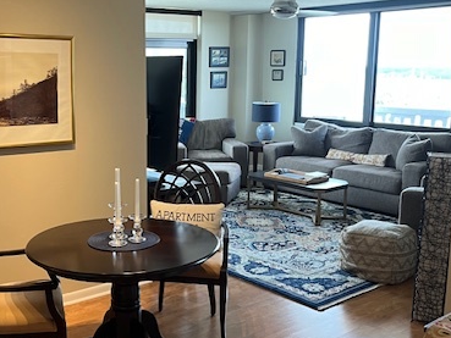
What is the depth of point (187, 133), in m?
7.79
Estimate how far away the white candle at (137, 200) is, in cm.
303.3
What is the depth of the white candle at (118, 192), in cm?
294.6
